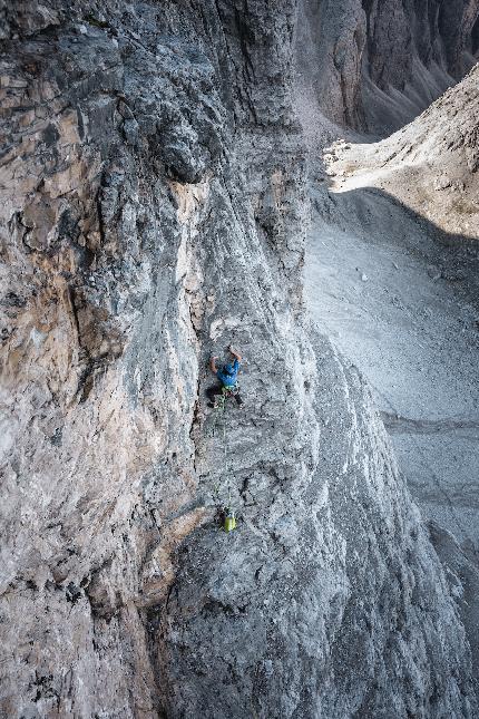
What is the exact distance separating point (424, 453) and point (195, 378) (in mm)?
13297

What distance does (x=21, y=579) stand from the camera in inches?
187

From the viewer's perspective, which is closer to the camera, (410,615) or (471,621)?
(410,615)

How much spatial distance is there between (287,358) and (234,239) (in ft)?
7.04

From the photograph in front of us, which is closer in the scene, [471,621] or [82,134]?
[82,134]

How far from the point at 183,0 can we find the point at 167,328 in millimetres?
4958

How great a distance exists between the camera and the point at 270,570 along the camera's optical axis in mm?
7230

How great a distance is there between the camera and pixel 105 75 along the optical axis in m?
4.78

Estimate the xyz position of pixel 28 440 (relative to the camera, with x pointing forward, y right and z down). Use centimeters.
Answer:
(435, -185, 71)

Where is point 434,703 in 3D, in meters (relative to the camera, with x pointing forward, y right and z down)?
(9.66, 3.81, 6.70)

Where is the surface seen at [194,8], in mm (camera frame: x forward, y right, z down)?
(7539, -686, -5334)

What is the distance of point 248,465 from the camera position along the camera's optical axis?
24.7ft

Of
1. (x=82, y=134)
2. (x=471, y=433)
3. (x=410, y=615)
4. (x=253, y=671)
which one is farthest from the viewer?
(x=471, y=433)

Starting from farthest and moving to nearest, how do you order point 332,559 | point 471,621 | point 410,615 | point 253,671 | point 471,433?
point 471,433 → point 471,621 → point 410,615 → point 332,559 → point 253,671

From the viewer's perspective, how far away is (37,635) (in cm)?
485

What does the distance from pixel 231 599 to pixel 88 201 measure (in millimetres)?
5388

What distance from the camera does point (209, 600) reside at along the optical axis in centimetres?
673

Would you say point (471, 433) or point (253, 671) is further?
point (471, 433)

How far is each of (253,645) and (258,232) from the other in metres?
6.76

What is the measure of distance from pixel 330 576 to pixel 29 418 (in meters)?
5.77

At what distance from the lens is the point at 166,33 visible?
6.62 meters

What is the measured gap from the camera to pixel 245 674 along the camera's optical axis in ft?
21.4

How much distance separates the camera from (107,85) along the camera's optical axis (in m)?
4.83
